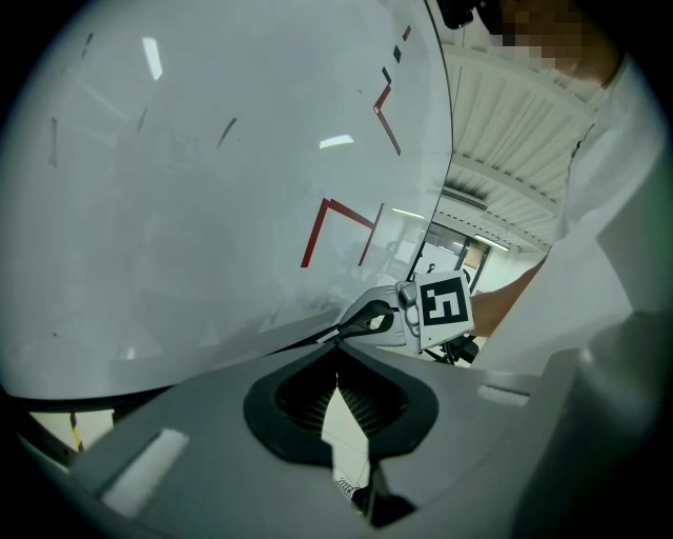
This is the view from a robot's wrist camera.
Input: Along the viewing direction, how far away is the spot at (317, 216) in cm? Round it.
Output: Close to 17 centimeters.
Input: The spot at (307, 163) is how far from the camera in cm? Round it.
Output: 13 centimeters or so.
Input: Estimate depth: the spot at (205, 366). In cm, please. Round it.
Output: About 12 centimeters from the camera.
